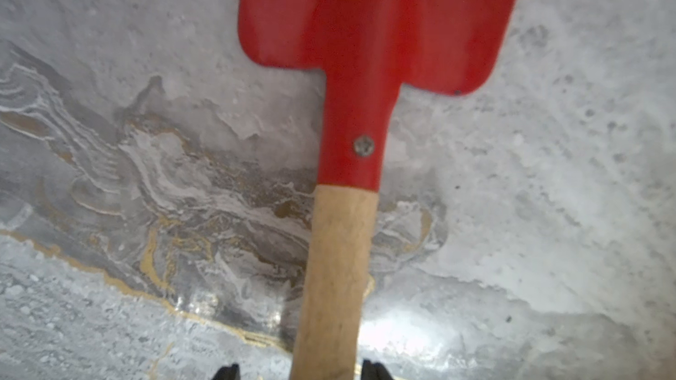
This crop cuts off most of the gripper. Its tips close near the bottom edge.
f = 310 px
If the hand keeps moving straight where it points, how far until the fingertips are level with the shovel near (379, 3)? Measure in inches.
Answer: 1.0 in.
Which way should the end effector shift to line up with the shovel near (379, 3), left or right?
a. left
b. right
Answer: b
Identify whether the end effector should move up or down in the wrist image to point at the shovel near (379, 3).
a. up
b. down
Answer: a
